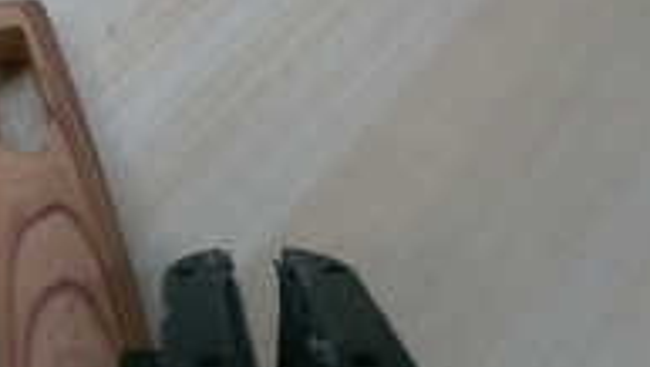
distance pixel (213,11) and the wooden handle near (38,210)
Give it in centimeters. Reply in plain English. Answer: distance from pixel (213,11) to the wooden handle near (38,210) is roughly 5.5 cm
